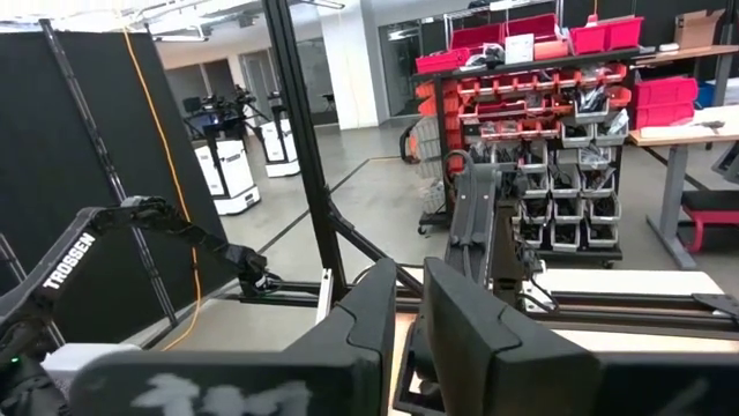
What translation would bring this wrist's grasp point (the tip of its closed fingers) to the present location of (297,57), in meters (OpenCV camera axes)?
(-0.143, -0.294, 0.571)

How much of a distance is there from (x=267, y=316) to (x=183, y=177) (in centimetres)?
105.9

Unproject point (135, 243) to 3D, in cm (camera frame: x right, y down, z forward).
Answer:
(-141.0, 21.3, 222.8)

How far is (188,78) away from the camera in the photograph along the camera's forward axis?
483.0cm

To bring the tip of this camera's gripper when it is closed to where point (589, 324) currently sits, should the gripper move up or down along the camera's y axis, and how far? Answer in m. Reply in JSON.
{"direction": "down", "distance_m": 0.193}

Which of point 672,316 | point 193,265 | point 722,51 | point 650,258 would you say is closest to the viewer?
point 672,316

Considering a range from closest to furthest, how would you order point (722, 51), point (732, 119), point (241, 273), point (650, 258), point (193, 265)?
point (241, 273) → point (732, 119) → point (650, 258) → point (193, 265) → point (722, 51)

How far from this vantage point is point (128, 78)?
6.981ft

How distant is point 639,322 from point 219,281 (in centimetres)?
262.7

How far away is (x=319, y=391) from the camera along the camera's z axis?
0.115ft

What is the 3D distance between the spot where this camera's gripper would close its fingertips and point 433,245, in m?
2.673

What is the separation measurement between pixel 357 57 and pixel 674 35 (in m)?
3.786

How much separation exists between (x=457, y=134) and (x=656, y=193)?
1800 mm

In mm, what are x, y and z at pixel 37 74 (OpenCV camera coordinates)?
(-1616, -648, 1793)

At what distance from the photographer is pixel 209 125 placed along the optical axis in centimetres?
382.2

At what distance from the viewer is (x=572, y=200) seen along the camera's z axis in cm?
217.7

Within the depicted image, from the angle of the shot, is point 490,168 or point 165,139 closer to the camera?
point 490,168

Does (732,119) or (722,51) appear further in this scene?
(722,51)

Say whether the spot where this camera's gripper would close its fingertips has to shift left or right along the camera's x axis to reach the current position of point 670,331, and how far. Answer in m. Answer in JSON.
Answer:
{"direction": "right", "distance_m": 0.501}

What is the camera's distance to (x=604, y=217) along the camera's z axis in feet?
7.072

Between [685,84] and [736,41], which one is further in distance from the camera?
[736,41]

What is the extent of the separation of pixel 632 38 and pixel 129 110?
2693 millimetres

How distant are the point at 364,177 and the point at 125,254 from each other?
2.847 m

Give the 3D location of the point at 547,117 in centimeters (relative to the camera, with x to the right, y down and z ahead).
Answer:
(99.1, -50.4, 205.9)

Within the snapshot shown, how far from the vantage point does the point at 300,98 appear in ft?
2.282

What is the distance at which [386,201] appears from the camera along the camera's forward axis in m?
3.722

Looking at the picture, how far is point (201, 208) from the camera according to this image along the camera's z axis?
2550 mm
